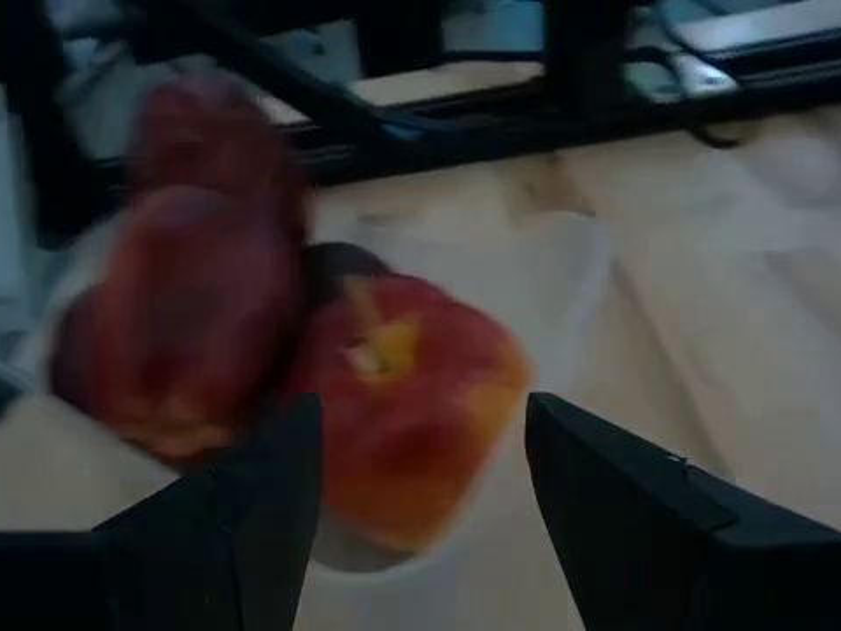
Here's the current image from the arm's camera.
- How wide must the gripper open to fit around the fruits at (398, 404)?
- 0.058 m
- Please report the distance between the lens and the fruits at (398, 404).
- 0.143 m
